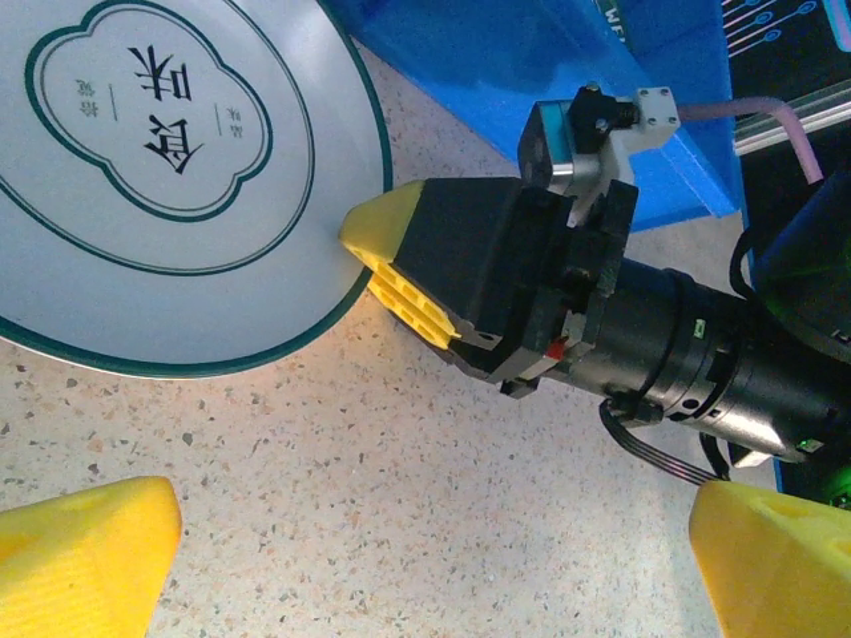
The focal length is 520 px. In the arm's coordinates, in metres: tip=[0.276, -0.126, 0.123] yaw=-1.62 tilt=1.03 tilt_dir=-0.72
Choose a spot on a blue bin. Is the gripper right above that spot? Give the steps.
Blue bin: pixel (488, 59)
Where the gripper would land: (191, 482)
Gap right in the picture ≈ 0.098 m
Gap up in the picture ≈ 0.196 m
Picture right, in the arm's axes = (cos(yaw), sin(yaw)) = (cos(-1.62), sin(-1.62)) = (-0.049, -0.999)
Picture up, in the arm's axes = (-sin(yaw), cos(yaw)) = (0.999, -0.049)
Move = gap right · picture right + gap up · picture up = 0.098 · (-0.049, -0.999) + 0.196 · (0.999, -0.049) = (0.191, -0.108) m
Target = tip + move = (0.276, -0.126) + (0.191, -0.108) = (0.467, -0.234) m
Length of the move = √(0.191² + (-0.108)²) = 0.219 m
Lined up (within 0.02 m)? 0.219 ≥ 0.02, so no
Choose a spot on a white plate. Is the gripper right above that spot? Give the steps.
White plate: pixel (193, 142)
Where the gripper would land: (191, 482)
Gap right in the picture ≈ -0.015 m
Gap up in the picture ≈ 0.118 m
Picture right, in the arm's axes = (cos(yaw), sin(yaw)) = (cos(-1.62), sin(-1.62)) = (-0.049, -0.999)
Picture up, in the arm's axes = (-sin(yaw), cos(yaw)) = (0.999, -0.049)
Move = gap right · picture right + gap up · picture up = -0.015 · (-0.049, -0.999) + 0.118 · (0.999, -0.049) = (0.119, 0.009) m
Target = tip + move = (0.276, -0.126) + (0.119, 0.009) = (0.395, -0.117) m
Length of the move = √(0.119² + 0.009²) = 0.119 m
Lined up (within 0.02 m)? 0.119 ≥ 0.02, so no
